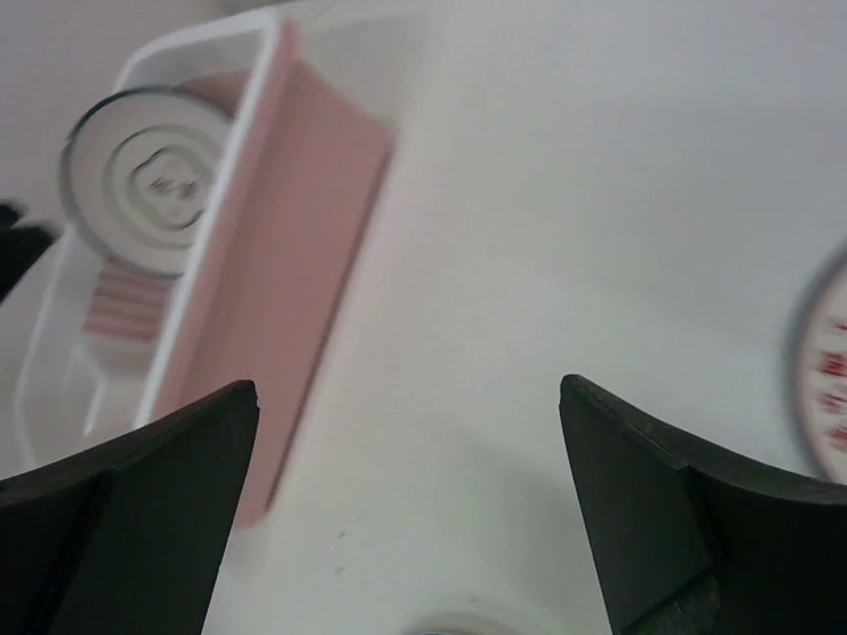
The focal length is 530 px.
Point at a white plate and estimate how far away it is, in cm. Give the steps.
Location: (142, 152)
Edges: (108, 254), (164, 88)
Apparent span = √((164 − 108)² + (254 − 88)²) = 175 px
Real span ≈ 16.5 cm
Distance = focal length × real span ÷ apparent span = 530 × 16.5 ÷ 175 = 50.0 cm
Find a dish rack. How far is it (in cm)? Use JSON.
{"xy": [127, 347], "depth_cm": 59.9}
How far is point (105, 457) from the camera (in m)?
0.090
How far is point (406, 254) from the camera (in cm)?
43.5
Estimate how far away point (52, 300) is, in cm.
54.4
